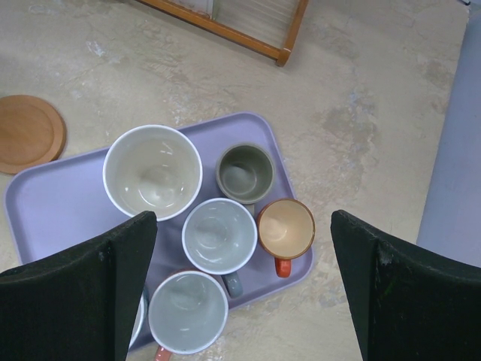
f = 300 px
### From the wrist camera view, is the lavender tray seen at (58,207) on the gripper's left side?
Yes

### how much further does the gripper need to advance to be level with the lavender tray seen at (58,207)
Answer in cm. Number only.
10.2

